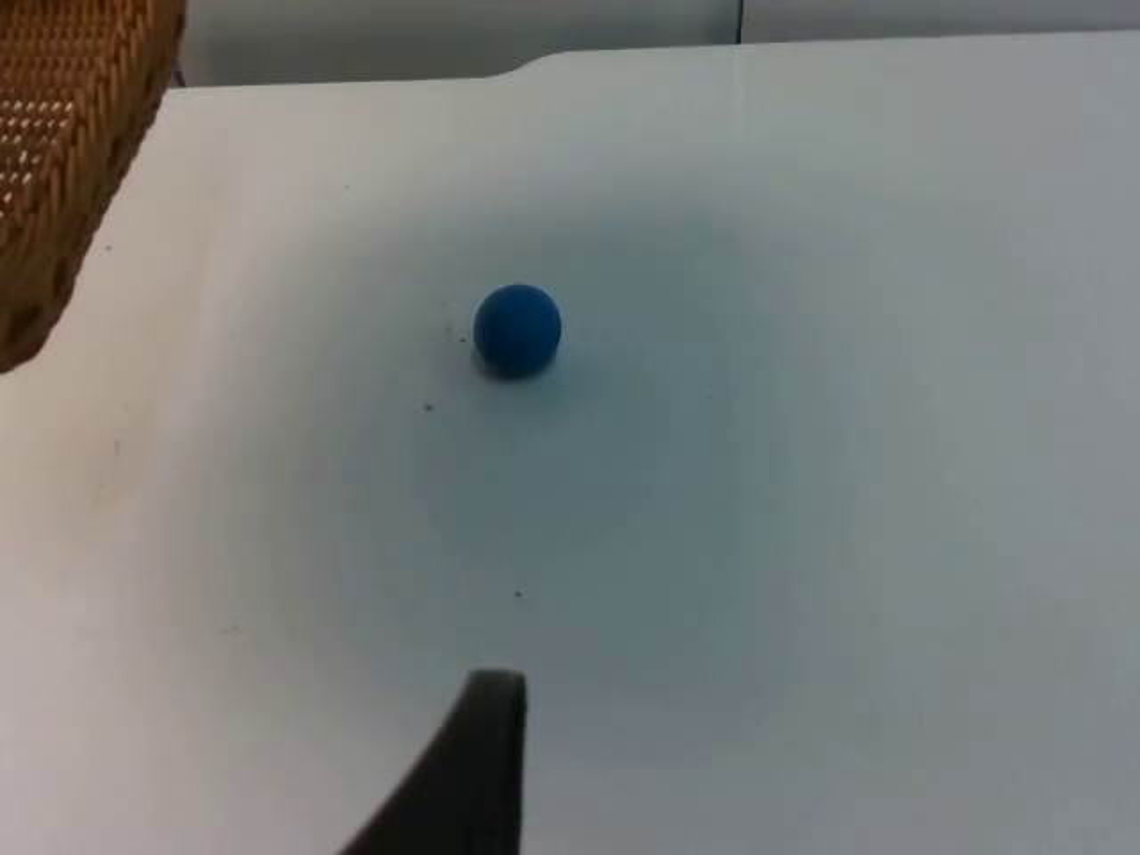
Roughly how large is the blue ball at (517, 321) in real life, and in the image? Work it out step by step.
True span ≈ 4.3 cm
Endpoints: (517, 285), (517, 376)
Span in the image = 376 - 285 = 91 px
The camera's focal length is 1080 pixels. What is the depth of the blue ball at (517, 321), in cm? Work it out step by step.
Distance = focal length × true span / span in the image = 1080 × 4.3 / 91 = 51.0 cm
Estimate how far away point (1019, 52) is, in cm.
68.2
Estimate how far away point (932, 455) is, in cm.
47.6
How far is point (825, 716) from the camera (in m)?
0.400
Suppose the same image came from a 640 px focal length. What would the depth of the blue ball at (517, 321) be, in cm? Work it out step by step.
Distance = focal length × true span / span in the image = 640 × 4.3 / 91 = 30.2 cm
